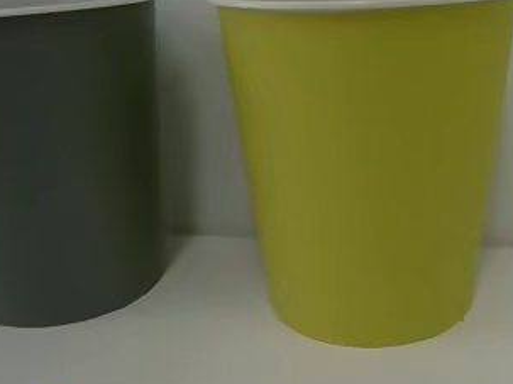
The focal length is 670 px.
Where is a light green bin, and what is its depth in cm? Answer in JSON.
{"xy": [371, 164], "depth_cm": 40.4}
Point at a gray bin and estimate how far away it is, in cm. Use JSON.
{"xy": [43, 153], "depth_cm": 44.9}
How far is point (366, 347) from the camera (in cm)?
46.4
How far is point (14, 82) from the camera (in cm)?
42.1
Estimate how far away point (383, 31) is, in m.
0.363
